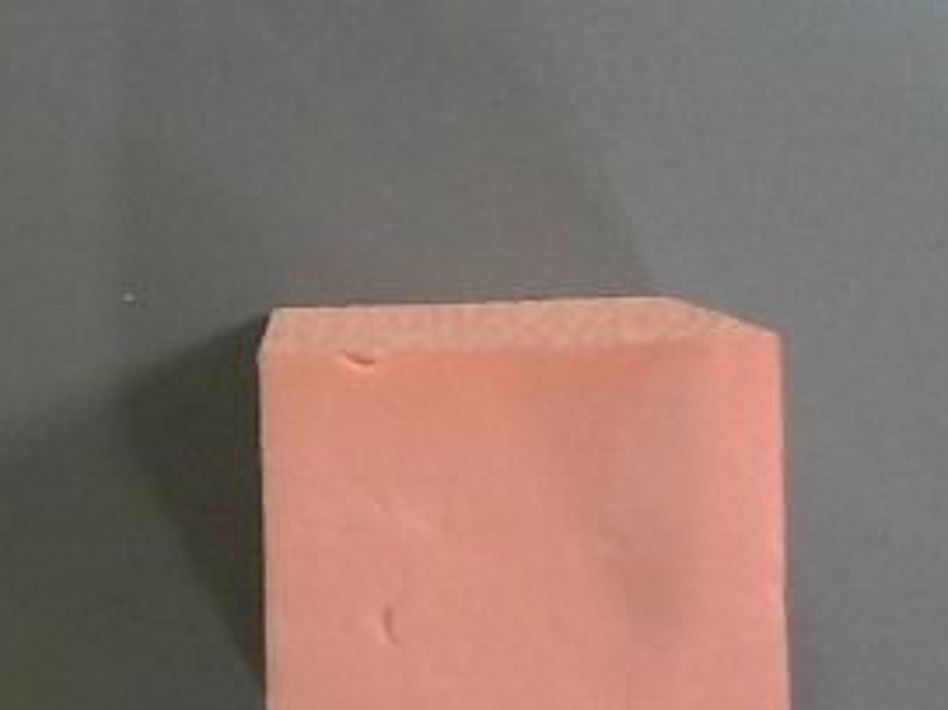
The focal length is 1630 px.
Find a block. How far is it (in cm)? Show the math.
Pixel: (522, 498)
Endpoints: (267, 599), (782, 588)
Size in the image = √((782 - 267)² + (599 - 588)²) = 515 px
Actual size ≈ 5.8 cm
Distance = focal length · actual size / size in the image = 1630 · 5.8 / 515 = 18.4 cm
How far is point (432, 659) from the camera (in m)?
0.183
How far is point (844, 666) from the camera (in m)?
0.247
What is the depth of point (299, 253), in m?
0.244
